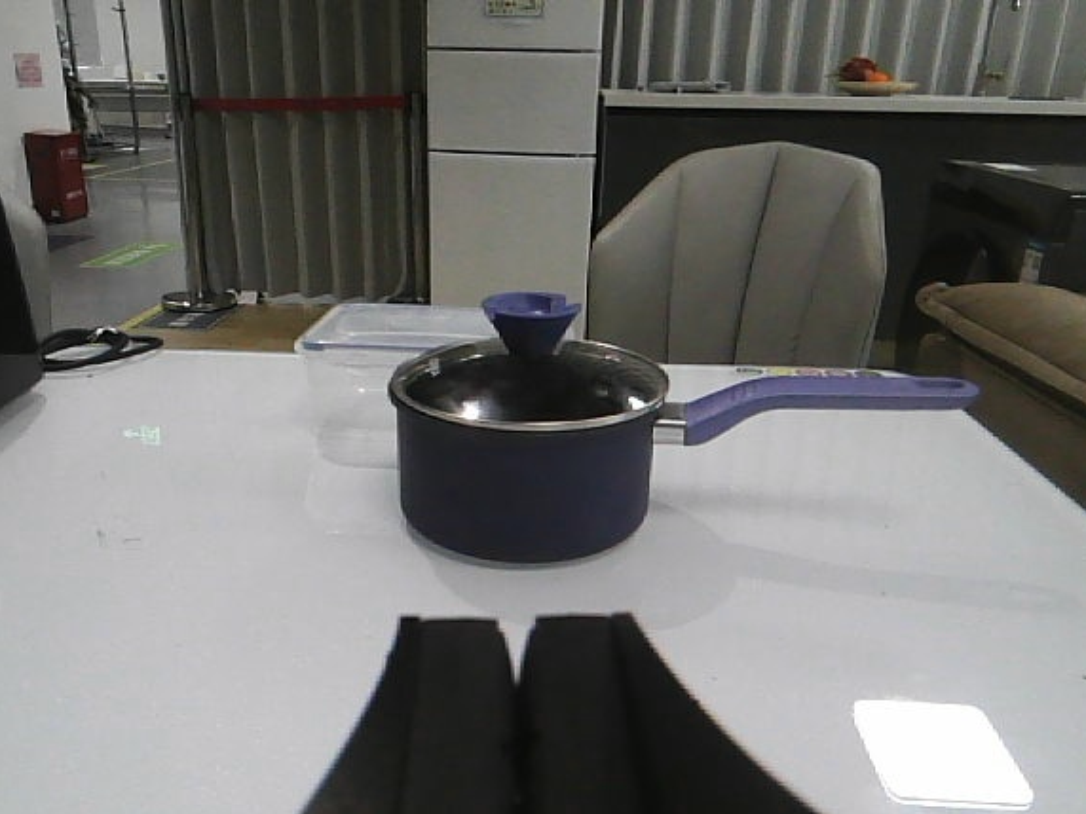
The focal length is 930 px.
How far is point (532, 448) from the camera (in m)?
0.516
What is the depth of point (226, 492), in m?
0.632
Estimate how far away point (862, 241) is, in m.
1.420
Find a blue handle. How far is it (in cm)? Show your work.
Position in the image: (718, 412)
Edge pixels: (686, 416), (959, 379)
Size in the image = √((959 − 686)² + (416 − 379)²) = 275 px
Real size ≈ 15.8 cm
Distance = focal length × real size ÷ size in the image = 930 × 15.8 ÷ 275 = 53.4 cm
